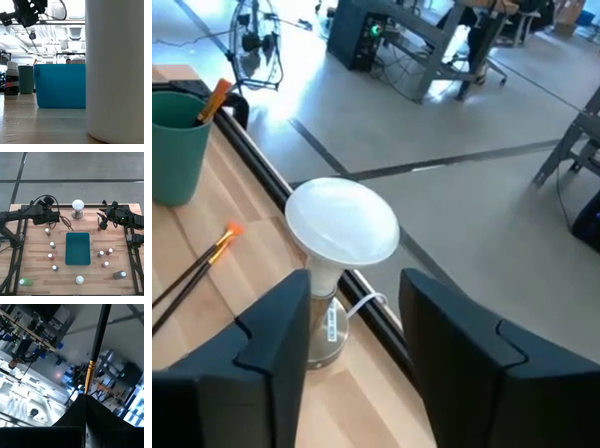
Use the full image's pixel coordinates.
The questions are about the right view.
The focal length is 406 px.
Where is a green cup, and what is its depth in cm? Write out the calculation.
Location: (172, 148)
Edge pixels: (167, 91), (186, 202)
Apparent size = √((186 - 167)² + (202 - 91)²) = 113 px
Real size ≈ 13.8 cm
Distance = focal length × real size / apparent size = 406 × 13.8 / 113 = 49.6 cm
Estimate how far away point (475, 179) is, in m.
2.639
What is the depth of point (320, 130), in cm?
262.3
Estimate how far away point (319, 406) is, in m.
0.374
